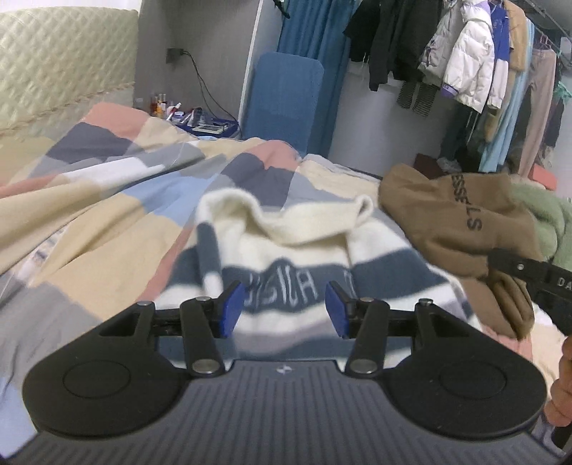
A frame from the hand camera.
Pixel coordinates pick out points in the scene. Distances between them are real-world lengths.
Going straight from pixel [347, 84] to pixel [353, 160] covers 700mm.
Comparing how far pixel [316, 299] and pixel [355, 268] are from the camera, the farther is pixel [355, 268].
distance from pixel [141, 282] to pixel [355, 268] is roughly 333mm
